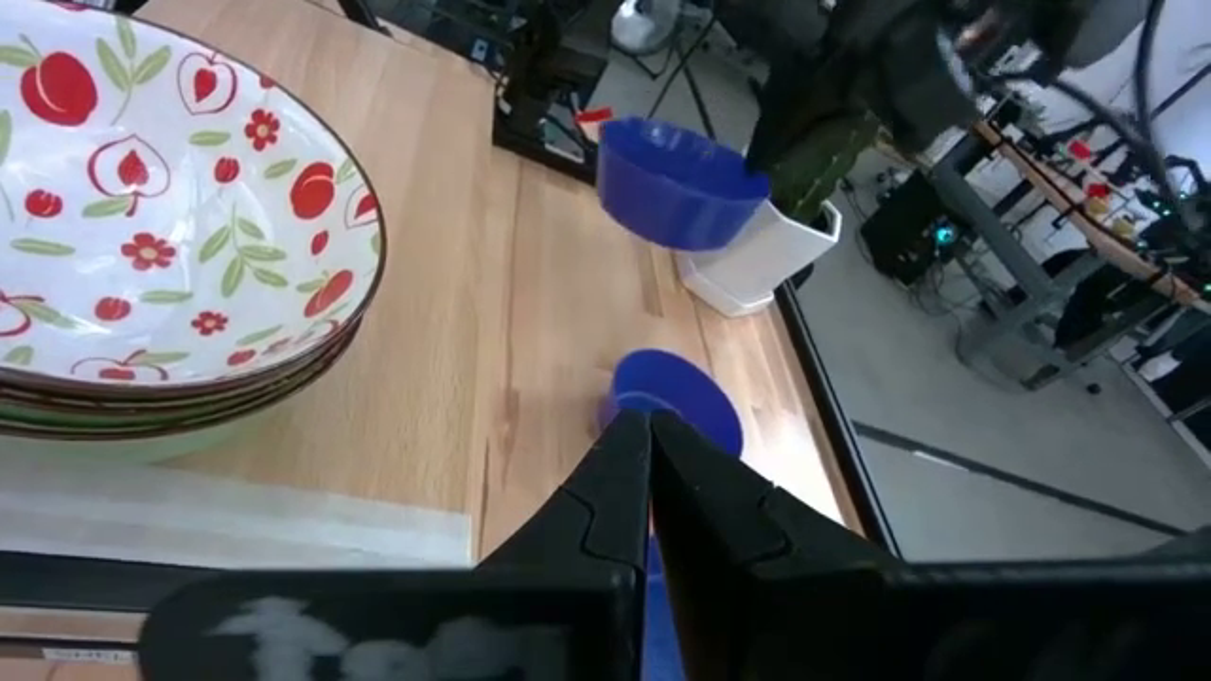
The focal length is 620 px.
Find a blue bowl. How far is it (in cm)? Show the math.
Pixel: (678, 192)
Endpoints: (598, 152), (743, 220)
Size in pixels = √((743 − 598)² + (220 − 152)²) = 160 px
Actual size ≈ 10.3 cm
Distance from the camera = focal length × actual size / size in pixels = 620 × 10.3 / 160 = 39.9 cm
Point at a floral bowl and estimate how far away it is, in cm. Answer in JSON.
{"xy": [195, 248], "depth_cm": 19.4}
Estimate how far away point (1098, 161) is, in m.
3.54
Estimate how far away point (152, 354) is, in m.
0.17
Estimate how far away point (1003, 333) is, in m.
3.46
